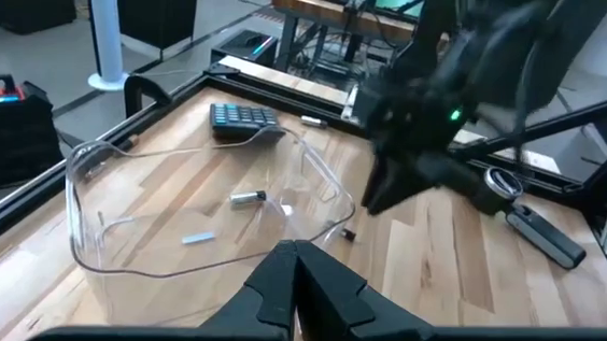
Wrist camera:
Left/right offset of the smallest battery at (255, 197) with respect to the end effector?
2.6 centimeters to the left, more or less.

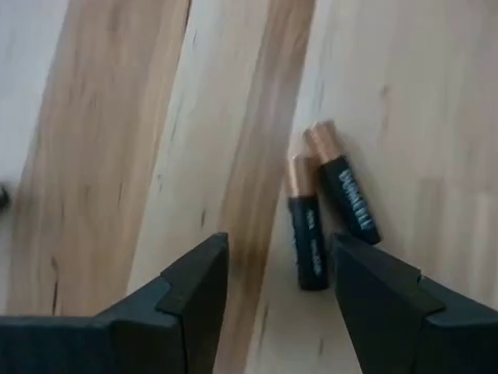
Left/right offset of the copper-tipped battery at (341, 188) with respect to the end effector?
1.7 centimeters to the right, more or less.

